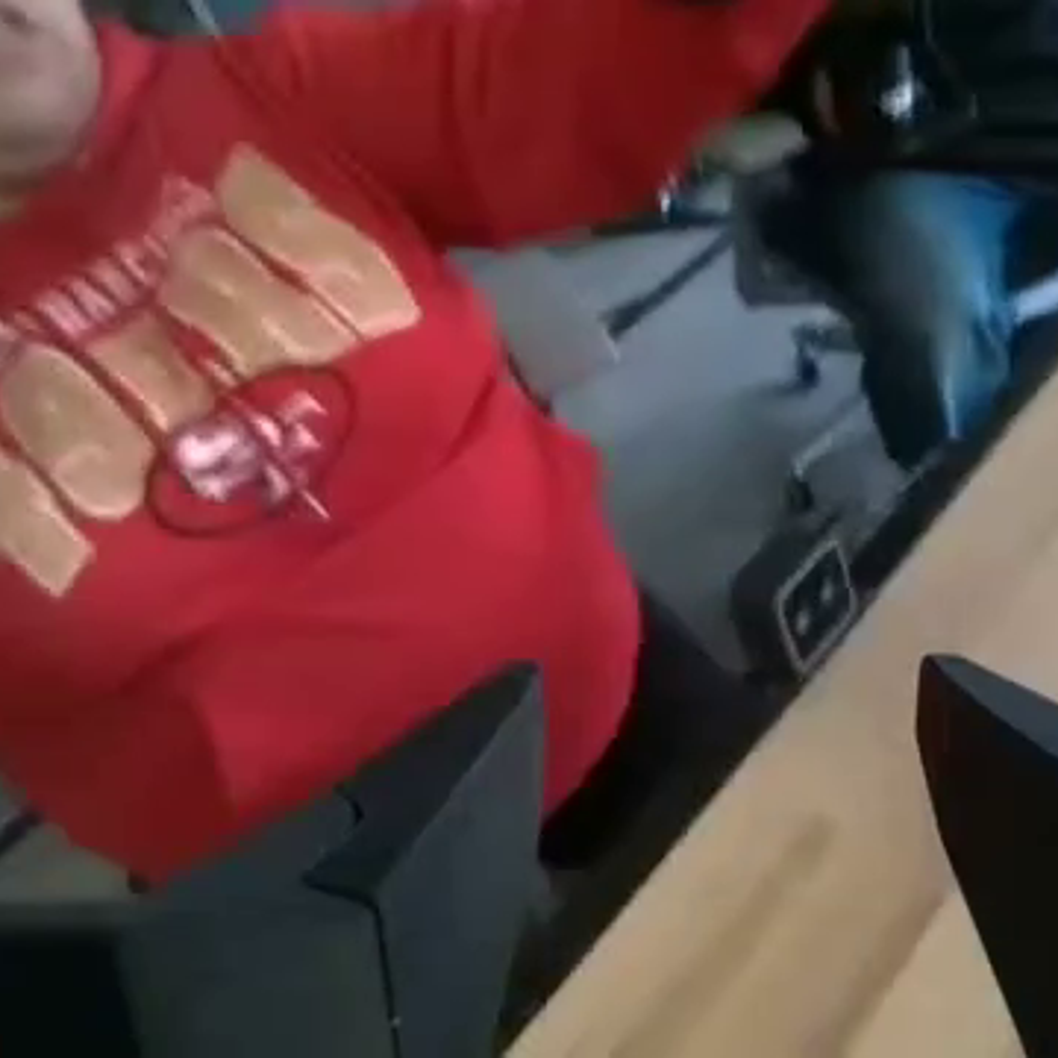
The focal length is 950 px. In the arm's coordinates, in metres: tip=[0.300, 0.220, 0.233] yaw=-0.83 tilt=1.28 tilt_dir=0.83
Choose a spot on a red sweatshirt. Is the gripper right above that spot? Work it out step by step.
Red sweatshirt: at (201, 442)
Going straight down, the gripper lands: below the picture
Error right in the picture ≈ -0.253 m
Error up in the picture ≈ 0.286 m
Picture right, in the arm's axes = (cos(yaw), sin(yaw)) = (cos(-0.83), sin(-0.83)) = (0.675, -0.738)
Picture up, in the arm's axes = (-sin(yaw), cos(yaw)) = (0.738, 0.675)
Move = error right * picture right + error up * picture up = -0.253 * (0.675, -0.738) + 0.286 * (0.738, 0.675) = (0.040, 0.380) m
Target = tip + move = (0.300, 0.220) + (0.040, 0.380) = (0.340, 0.600) m
Distance to move = sqrt(0.040^2 + 0.380^2) = 0.382 m
Lined up (within 0.02 m)? 0.382 >= 0.02, so no
